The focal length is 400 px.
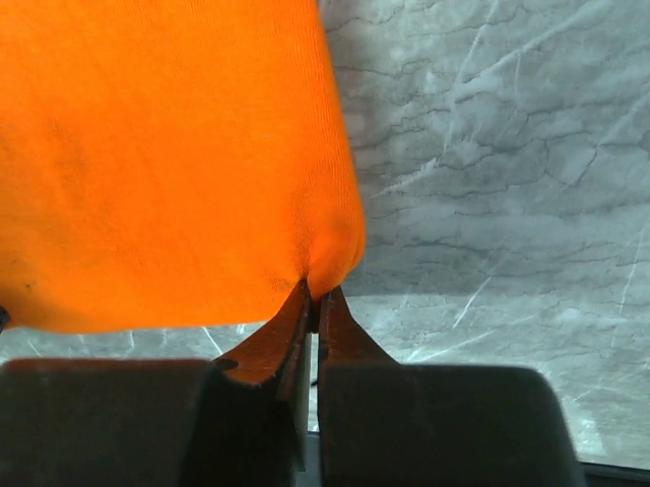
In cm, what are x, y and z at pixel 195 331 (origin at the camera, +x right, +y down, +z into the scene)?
(-6.4, 4.2, 18.6)

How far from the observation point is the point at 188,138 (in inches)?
4.16

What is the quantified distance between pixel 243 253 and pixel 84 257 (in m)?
0.063

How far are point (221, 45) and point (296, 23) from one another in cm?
1.7

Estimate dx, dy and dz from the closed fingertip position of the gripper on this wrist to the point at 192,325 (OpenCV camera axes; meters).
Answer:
(-0.055, 0.018, 0.022)

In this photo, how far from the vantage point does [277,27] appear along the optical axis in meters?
0.086

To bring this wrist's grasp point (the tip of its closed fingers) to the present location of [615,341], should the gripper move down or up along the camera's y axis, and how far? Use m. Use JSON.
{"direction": "down", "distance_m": 0.019}

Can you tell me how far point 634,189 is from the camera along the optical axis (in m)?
0.105

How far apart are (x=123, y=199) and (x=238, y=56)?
2.48 inches

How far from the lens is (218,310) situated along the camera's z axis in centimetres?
16.0

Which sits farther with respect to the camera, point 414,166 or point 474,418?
point 414,166

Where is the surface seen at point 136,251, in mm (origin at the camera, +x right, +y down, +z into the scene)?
(-70, 3, 141)

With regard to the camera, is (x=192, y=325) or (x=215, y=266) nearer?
(x=215, y=266)

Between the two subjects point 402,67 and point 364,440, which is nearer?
point 364,440

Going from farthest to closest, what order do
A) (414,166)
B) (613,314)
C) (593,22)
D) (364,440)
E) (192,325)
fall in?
(192,325), (613,314), (414,166), (593,22), (364,440)

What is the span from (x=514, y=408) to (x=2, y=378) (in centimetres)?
4.2

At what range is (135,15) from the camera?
0.086 meters

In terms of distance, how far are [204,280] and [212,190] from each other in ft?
0.143

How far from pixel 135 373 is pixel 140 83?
86 millimetres

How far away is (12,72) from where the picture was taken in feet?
0.323

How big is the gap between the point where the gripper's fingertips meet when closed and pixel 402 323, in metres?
0.037

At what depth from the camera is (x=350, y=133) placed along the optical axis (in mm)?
107

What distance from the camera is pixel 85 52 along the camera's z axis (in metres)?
0.093

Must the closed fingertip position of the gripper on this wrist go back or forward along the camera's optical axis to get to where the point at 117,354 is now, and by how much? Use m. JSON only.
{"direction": "forward", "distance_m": 0.066}

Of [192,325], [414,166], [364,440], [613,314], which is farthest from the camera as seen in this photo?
[192,325]

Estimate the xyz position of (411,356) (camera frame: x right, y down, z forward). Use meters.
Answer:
(0.034, 0.050, 0.174)

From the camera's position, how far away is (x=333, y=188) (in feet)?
0.366
